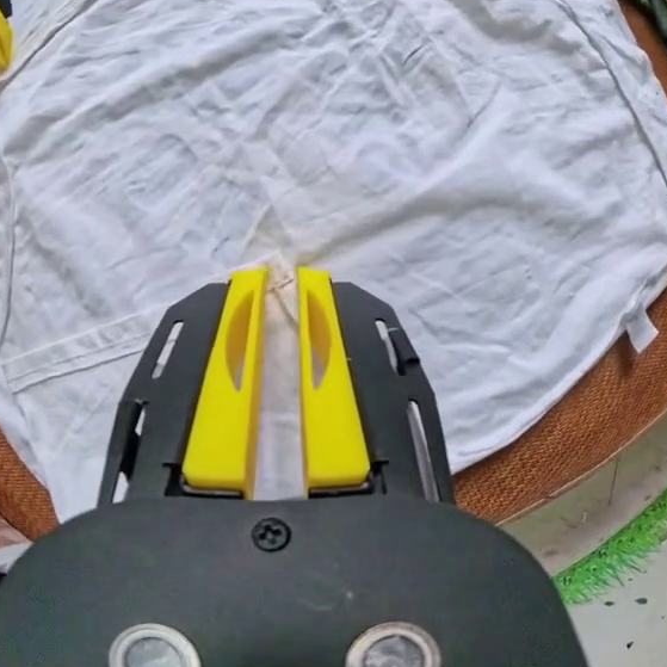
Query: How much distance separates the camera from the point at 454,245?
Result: 0.172 metres
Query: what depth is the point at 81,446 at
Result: 0.156 metres
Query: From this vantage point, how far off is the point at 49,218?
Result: 0.137 metres
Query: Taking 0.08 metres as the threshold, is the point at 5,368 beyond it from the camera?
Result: yes
